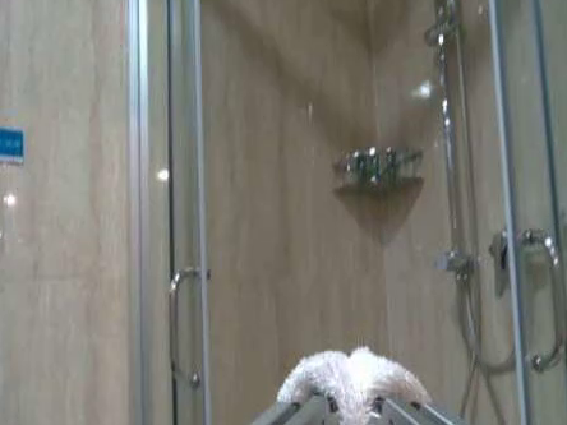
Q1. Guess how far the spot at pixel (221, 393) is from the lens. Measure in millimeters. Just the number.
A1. 1189

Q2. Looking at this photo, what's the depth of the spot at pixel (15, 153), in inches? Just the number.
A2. 42.4

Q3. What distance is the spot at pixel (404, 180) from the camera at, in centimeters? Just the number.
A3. 142.5

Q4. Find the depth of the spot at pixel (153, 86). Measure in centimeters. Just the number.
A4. 120.6

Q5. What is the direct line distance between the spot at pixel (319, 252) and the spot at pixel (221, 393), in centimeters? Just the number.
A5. 47.5

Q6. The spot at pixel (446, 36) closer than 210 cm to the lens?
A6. Yes.

